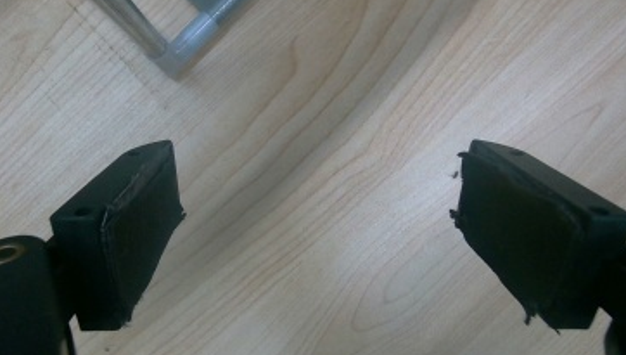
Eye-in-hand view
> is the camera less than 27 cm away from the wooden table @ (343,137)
yes
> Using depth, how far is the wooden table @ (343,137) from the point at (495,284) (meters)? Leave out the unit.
0.110
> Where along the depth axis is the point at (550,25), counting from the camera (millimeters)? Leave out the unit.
201
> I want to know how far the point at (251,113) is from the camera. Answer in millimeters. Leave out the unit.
189
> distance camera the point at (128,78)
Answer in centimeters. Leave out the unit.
18.5
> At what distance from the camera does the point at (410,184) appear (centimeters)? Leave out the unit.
19.6
